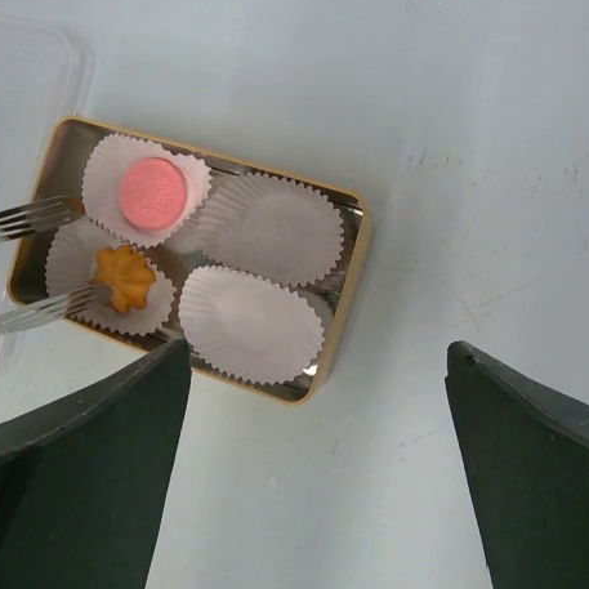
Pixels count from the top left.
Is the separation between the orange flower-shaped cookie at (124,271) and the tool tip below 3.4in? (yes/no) No.
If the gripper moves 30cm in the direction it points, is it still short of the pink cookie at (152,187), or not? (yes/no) No.
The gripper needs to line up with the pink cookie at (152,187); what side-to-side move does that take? Left 10.0cm.
